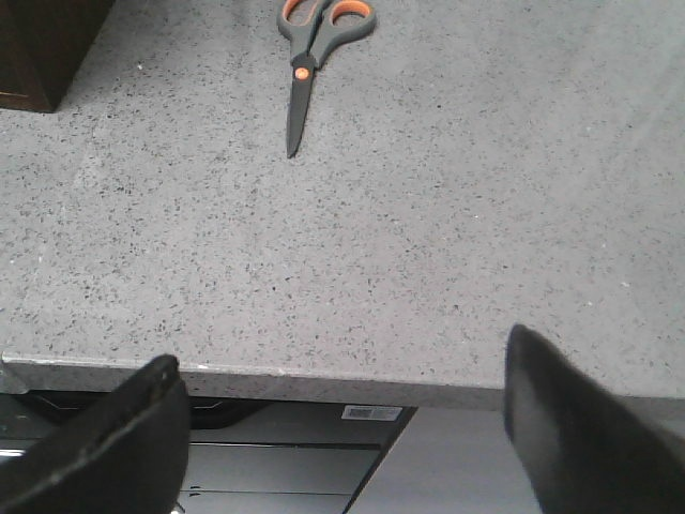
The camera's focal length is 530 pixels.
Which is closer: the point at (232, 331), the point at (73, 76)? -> point at (232, 331)
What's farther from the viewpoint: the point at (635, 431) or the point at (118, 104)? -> point at (118, 104)
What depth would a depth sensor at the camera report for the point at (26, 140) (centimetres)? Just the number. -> 33.6
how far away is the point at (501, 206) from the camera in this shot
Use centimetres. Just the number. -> 34.7
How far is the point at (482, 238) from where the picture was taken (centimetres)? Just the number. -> 33.0
